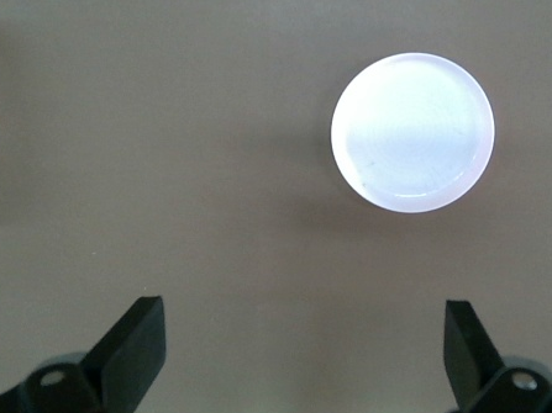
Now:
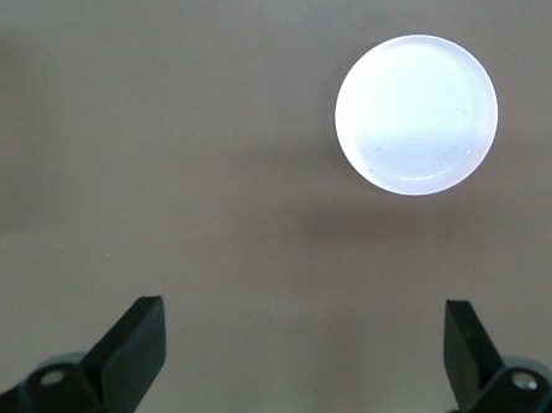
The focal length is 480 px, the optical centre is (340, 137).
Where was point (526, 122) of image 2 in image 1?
[522, 146]
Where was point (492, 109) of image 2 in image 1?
[488, 131]
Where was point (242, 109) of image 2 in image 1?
[238, 115]
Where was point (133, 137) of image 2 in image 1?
[127, 137]
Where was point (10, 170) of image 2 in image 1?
[0, 163]
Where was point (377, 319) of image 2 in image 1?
[361, 333]
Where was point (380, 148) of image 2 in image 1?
[375, 163]
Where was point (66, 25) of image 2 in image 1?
[64, 20]
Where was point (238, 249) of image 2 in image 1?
[227, 255]
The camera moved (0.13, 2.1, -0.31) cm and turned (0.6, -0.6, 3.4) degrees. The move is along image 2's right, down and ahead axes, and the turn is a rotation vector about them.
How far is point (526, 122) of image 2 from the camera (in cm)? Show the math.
Match in image 1: (522, 146)
Lens distortion: small
Without the rotation = (522, 146) rotated by (-0.6, 0.6, -3.4) degrees = (528, 140)
Disparity in y = 140 - 122 = 18 px
Pixels from centre = 140 - 137 = 3 px
Depth = (focal length · move down - pixels from centre · move ahead) / disparity = (480 · 2.1 - 3 · (-0.31)) / 18 = (1008 - (-0.93)) / 18 = 1008.93 / 18 = 56.1 cm
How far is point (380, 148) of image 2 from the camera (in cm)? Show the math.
Match in image 1: (375, 163)
Lens distortion: small
Without the rotation = (375, 163) rotated by (-0.6, 0.6, -3.4) degrees = (382, 166)
Disparity in y = 166 - 148 = 18 px
Pixels from centre = 166 - 137 = 29 px
Depth = (focal length · move down - pixels from centre · move ahead) / disparity = (480 · 2.1 - 29 · (-0.31)) / 18 = (1008 - (-8.99)) / 18 = 1016.99 / 18 = 56.5 cm
